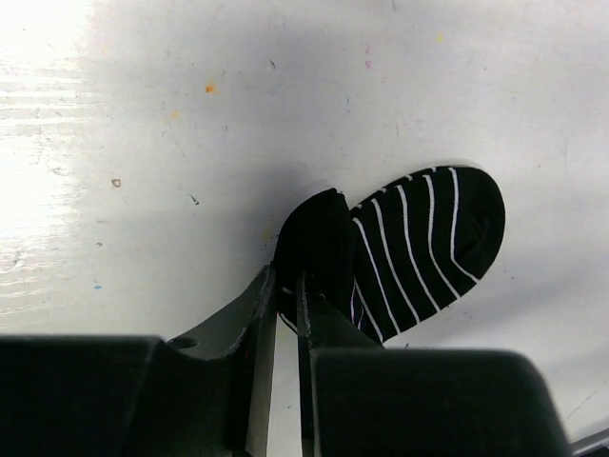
Question: Distance of the point at [100, 67] from the lens in inches?
Answer: 4.3 in.

Question: Which object, the point at [535, 94] or the point at [416, 79], has more distance to the camera?
Answer: The point at [535, 94].

Question: What's the depth to the point at [328, 63] in inches?
Answer: 5.2 in.

